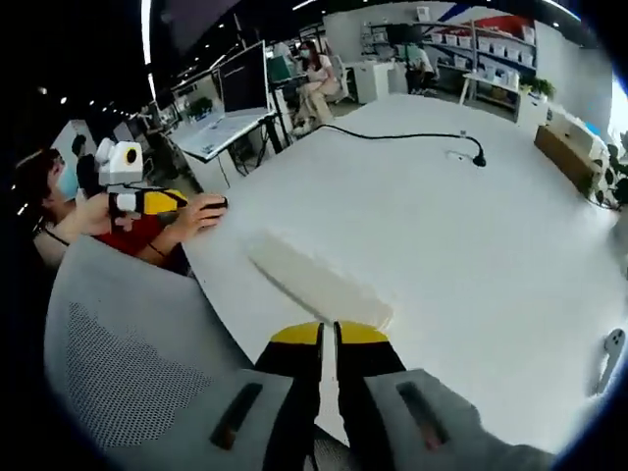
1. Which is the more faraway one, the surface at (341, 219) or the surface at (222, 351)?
the surface at (341, 219)
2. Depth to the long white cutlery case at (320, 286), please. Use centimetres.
28.6 centimeters
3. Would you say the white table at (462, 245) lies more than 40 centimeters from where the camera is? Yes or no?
no
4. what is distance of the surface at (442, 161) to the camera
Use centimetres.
42.2 centimeters
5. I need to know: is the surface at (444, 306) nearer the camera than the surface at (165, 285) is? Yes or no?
yes
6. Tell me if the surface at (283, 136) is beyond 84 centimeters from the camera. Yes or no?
yes
